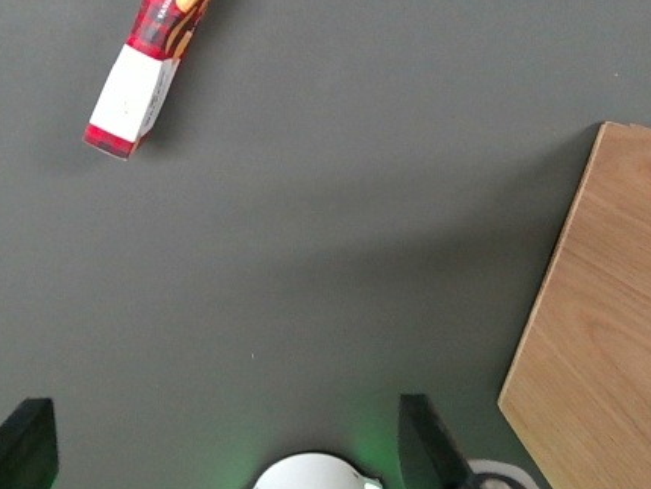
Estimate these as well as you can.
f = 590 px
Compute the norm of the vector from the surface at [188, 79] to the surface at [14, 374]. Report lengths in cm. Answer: Just about 39.7 centimeters.
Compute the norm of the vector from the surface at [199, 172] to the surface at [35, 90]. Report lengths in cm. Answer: Just about 18.0 centimeters.
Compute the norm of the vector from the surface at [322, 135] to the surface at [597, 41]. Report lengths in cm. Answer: Just about 29.0 centimeters.
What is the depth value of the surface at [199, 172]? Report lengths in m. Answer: About 0.599 meters.
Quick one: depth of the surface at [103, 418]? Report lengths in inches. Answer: The surface at [103, 418] sits about 27.3 inches away.
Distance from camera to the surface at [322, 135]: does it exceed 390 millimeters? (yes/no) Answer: yes
